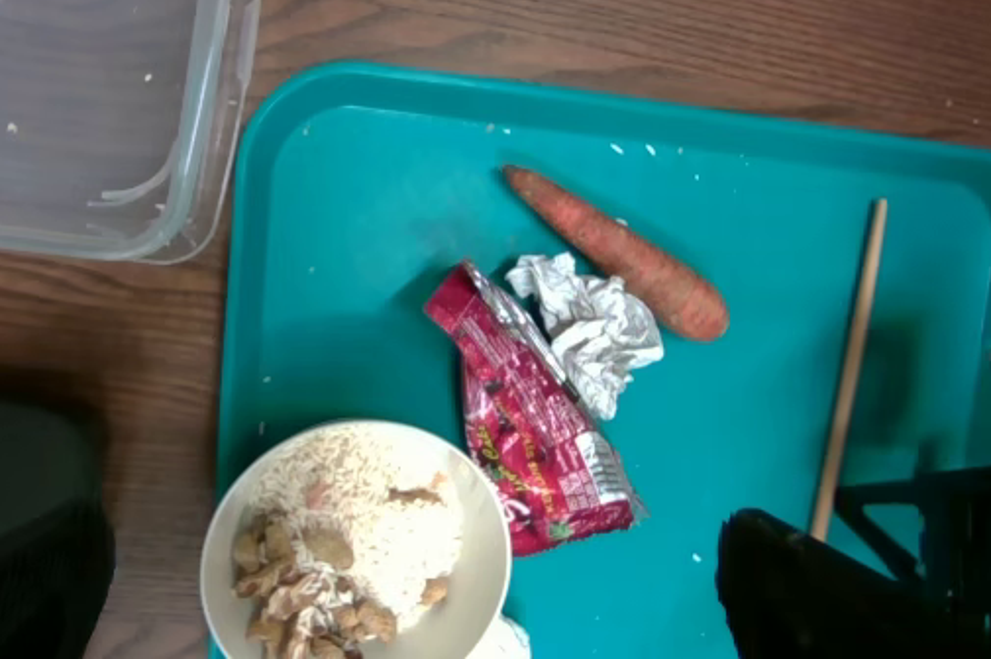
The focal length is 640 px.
Can you estimate how wide the red wrapper at [540, 450] actually is, in millimeters? Roughly is fine.
=> 48 mm
Distance of the orange carrot stick at [676, 293] relative to the teal tray at [373, 199], in millimeters? Roughly is fine.
=> 138 mm
distance from the bowl at [452, 626] to the red wrapper at [540, 450], in millimeters? Roughly is fine.
=> 82 mm
Compute the real length of the red wrapper at [540, 450]. Measure in millimeters. Roughly is fine.
=> 126 mm
Find the distance between the teal tray at [373, 199] and the camera. Measure in millimeters. Roughly is fine.
=> 278 mm
